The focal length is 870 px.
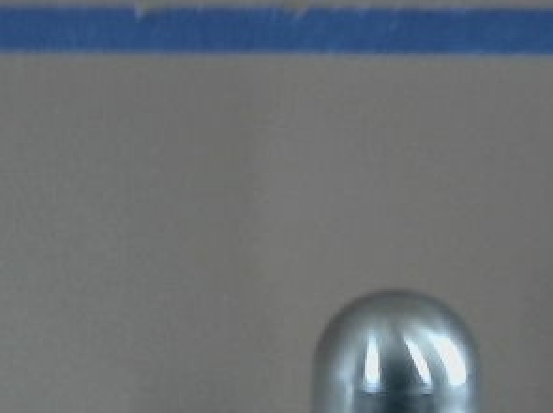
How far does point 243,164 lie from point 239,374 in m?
0.050

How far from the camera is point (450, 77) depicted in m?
0.187

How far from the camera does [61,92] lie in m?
0.196

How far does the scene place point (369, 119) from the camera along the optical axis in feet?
0.627

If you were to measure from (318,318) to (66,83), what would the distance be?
77mm

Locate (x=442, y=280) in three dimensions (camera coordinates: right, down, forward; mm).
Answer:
(38, 17, 199)

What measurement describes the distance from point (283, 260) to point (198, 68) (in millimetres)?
47

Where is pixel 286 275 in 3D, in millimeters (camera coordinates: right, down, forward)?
(2, 16, 201)

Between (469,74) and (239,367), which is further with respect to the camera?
(239,367)

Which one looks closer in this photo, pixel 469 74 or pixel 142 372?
pixel 469 74

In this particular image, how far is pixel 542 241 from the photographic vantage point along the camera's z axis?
195mm

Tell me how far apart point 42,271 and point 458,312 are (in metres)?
0.097

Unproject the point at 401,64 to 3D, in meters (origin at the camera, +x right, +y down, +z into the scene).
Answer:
(0.027, -0.031, 0.188)

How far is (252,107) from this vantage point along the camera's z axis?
7.59 inches

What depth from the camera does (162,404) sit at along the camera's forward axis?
8.32 inches

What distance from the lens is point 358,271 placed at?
0.200 meters

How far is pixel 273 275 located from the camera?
20.1 cm

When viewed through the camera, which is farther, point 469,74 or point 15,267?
point 15,267

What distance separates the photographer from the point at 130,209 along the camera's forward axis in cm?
20.1

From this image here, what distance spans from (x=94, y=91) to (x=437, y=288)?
0.089m
